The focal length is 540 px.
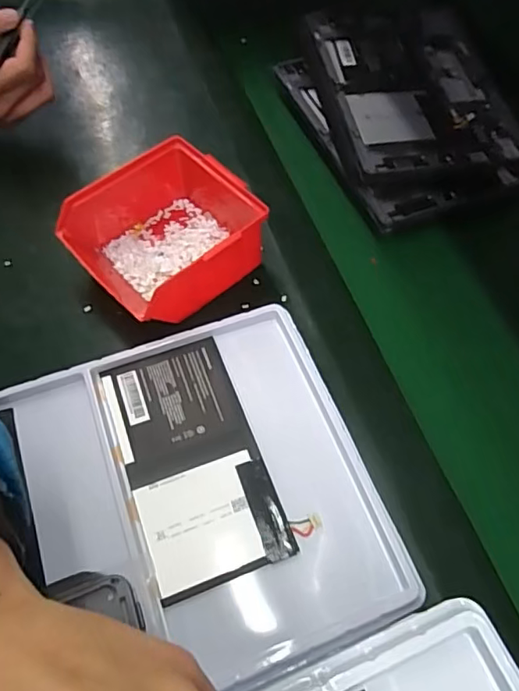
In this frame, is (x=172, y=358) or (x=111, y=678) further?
(x=172, y=358)

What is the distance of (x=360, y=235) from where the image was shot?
52.2cm

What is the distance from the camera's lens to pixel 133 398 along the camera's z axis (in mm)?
406

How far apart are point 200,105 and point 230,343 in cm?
31.2

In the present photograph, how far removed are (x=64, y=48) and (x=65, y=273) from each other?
352mm

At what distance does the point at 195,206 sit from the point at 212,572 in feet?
1.075

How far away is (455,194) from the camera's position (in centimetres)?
51.9

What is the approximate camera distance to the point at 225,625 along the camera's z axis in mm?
333

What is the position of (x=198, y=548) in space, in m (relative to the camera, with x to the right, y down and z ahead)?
(-0.040, 0.133, 0.352)

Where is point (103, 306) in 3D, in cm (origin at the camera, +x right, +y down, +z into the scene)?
(-13.2, -3.3, 46.5)

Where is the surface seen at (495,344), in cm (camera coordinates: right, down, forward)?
(21.3, -0.1, 47.9)

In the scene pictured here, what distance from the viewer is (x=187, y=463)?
0.379 metres

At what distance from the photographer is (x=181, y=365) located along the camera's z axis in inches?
16.53

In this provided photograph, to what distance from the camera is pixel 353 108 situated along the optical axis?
0.537 meters

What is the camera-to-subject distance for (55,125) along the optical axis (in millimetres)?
586

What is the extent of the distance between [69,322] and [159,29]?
1.431 feet

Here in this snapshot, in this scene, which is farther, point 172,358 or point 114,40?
point 114,40

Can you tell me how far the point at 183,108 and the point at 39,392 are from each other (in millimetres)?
357

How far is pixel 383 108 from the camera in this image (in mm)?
539

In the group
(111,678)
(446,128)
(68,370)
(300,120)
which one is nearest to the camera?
(111,678)

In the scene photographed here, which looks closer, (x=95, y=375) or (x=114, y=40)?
(x=95, y=375)

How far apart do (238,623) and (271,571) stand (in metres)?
0.037

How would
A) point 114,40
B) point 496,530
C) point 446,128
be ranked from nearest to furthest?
point 496,530 < point 446,128 < point 114,40
